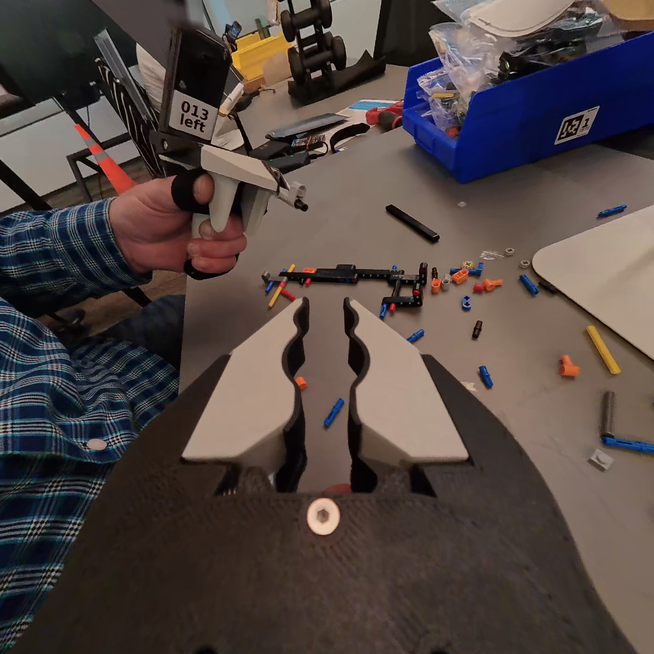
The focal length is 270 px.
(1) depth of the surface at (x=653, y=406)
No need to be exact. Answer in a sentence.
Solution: The surface at (x=653, y=406) sits about 17 cm away.
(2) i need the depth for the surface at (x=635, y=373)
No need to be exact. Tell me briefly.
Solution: Maybe 18 cm.
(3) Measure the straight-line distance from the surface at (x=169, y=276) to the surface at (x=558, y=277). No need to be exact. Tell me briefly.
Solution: Looks like 204 cm.
